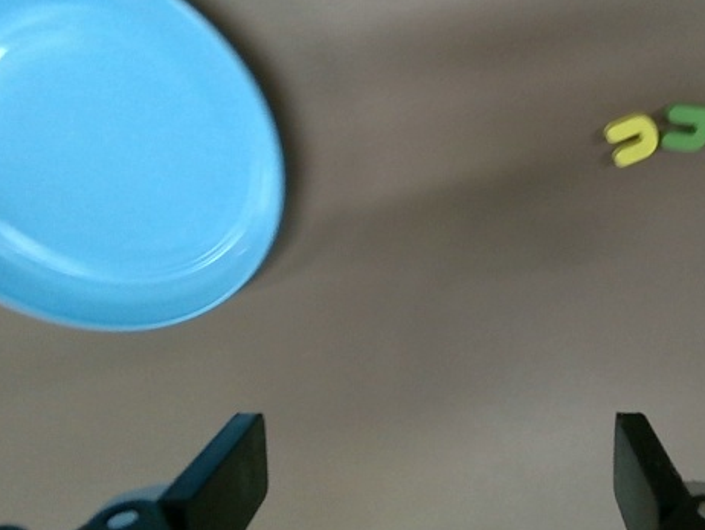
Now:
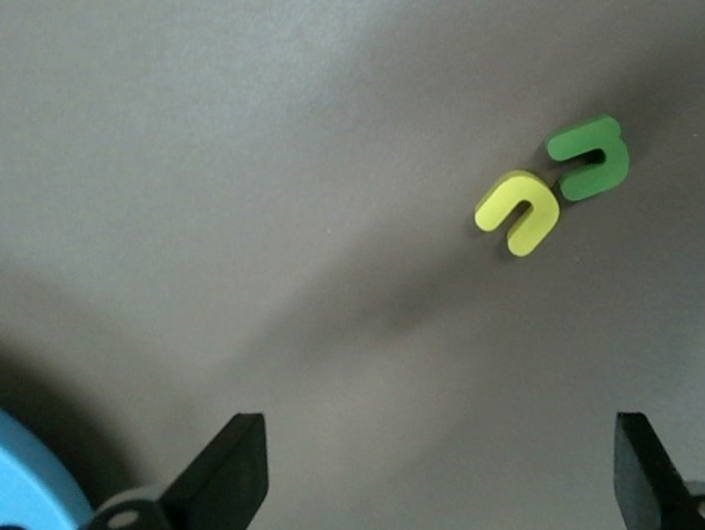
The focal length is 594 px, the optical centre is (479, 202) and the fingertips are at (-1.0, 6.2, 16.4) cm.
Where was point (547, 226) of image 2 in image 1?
[642, 156]
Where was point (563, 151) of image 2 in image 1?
[676, 117]
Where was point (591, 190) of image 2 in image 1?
[677, 147]
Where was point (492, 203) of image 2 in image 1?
[621, 127]
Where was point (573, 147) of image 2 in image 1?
[682, 117]
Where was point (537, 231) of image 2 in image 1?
[635, 156]
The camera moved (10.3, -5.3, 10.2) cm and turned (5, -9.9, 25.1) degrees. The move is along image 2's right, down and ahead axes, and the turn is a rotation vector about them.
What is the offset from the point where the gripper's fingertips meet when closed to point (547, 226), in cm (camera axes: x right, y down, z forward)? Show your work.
Same point in image 1: (642, 156)
Lens distortion: small
Corrected for the turn = (642, 156) rotated by (-5, 9.9, -25.1) degrees = (727, 114)
Shift in x = 727 - 547 = 180 px
Pixels from centre = 727 - 479 = 248 px
Depth = (focal length * move right - pixels from centre * move ahead) / shift = (594 * 10.3 - 248 * 10.2) / 180 = (6118.2 - 2529.6) / 180 = 3588.6 / 180 = 19.9 cm
Right of the camera = (x - centre x) * depth / focal length = (547 - 479) * 19.9 / 594 = 2.3 cm
Down from the camera = (y - centre y) * depth / focal length = (226 - 202) * 19.9 / 594 = 0.8 cm
From the fingertips = (right, down, depth) - fingertips = (2.3, 0.8, 19.9) - (-1.0, 6.2, 16.4) = (3.3, -5.4, 3.5) cm
Between the fingers? no
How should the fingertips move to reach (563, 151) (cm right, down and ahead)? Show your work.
Same point in image 1: (676, 117)
Lens distortion: small
Corrected for the turn = (676, 117) rotated by (-5, 9.9, -25.1) degrees = (742, 62)
Shift in x = 742 - 563 = 179 px
Pixels from centre = 742 - 479 = 263 px
Depth = (focal length * move right - pixels from centre * move ahead) / shift = (594 * 10.3 - 263 * 10.2) / 179 = (6118.2 - 2682.6) / 179 = 3435.6 / 179 = 19.2 cm
Right of the camera = (x - centre x) * depth / focal length = (563 - 479) * 19.2 / 594 = 2.7 cm
Down from the camera = (y - centre y) * depth / focal length = (151 - 202) * 19.2 / 594 = -1.6 cm
From the fingertips = (right, down, depth) - fingertips = (2.7, -1.6, 19.2) - (-1.0, 6.2, 16.4) = (3.7, -7.8, 2.8) cm
Between the fingers? no
